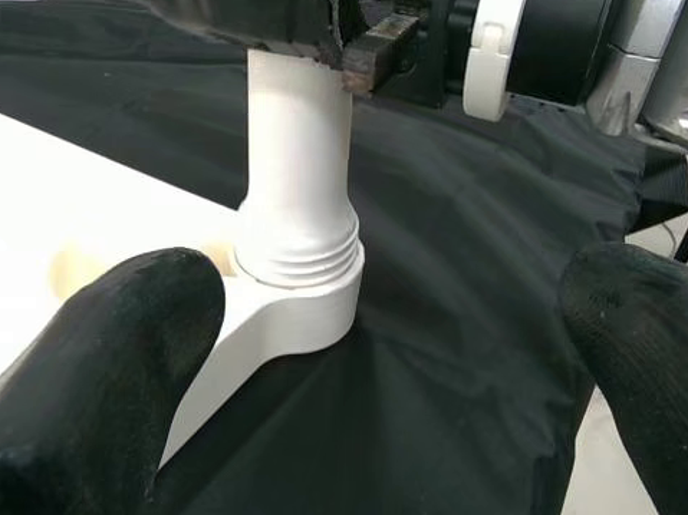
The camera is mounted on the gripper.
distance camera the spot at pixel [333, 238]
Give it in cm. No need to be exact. 23 centimeters
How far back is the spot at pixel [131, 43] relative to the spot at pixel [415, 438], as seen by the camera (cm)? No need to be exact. 26 centimeters
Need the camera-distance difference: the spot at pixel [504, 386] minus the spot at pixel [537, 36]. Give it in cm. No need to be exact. 11 centimeters
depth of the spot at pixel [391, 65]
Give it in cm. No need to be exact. 14 centimeters
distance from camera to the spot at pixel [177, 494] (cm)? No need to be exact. 20 centimeters
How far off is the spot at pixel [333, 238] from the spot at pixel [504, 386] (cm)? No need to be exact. 9 centimeters
